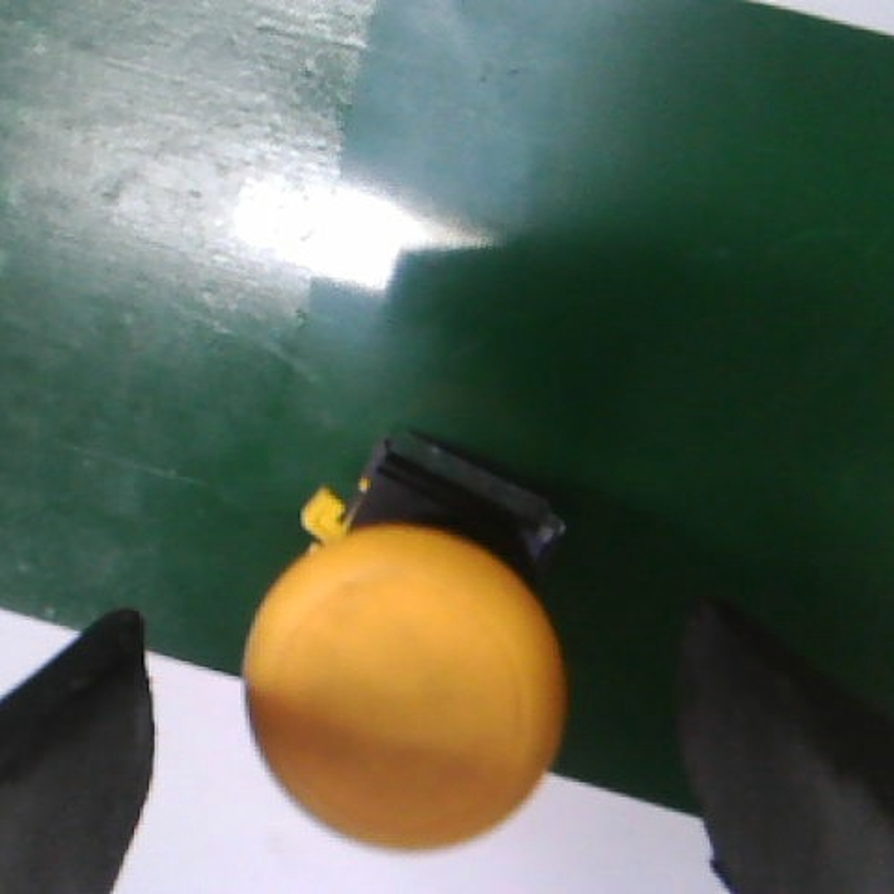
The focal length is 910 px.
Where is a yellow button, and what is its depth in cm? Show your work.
Pixel: (406, 678)
Endpoints: (336, 542), (475, 833)
Size in the image = √((475 - 336)² + (833 - 542)²) = 322 px
Real size ≈ 3.7 cm
Distance = focal length · real size / size in the image = 910 · 3.7 / 322 = 10.5 cm
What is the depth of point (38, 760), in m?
0.083
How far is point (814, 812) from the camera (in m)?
0.082
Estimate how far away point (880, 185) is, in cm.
16.8
